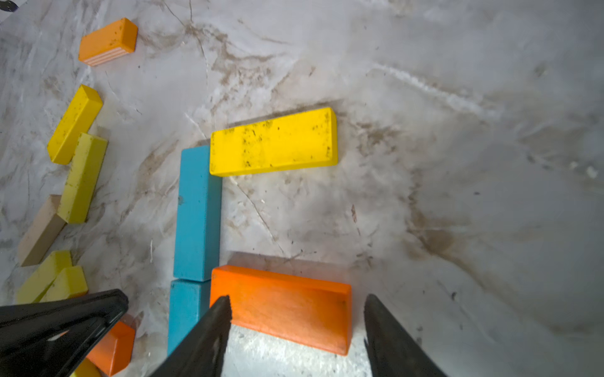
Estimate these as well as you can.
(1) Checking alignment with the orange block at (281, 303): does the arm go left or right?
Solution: Left
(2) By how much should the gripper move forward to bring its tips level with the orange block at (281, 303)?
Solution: 1.5 cm
